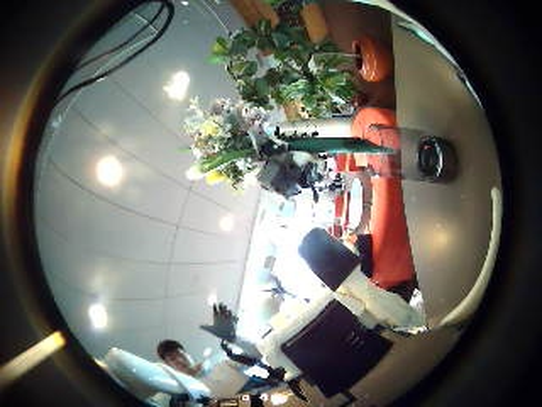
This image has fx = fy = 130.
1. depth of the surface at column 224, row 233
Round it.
About 280 centimetres.
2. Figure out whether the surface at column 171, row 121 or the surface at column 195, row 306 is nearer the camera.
The surface at column 171, row 121.
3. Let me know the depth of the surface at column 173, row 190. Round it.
Approximately 169 centimetres.
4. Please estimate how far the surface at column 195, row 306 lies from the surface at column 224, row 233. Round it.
Just about 172 centimetres.
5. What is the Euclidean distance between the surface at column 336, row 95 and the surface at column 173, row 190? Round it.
~225 centimetres
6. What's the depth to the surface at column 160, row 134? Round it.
136 centimetres, roughly.
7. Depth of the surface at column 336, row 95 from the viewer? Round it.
About 65 centimetres from the camera.
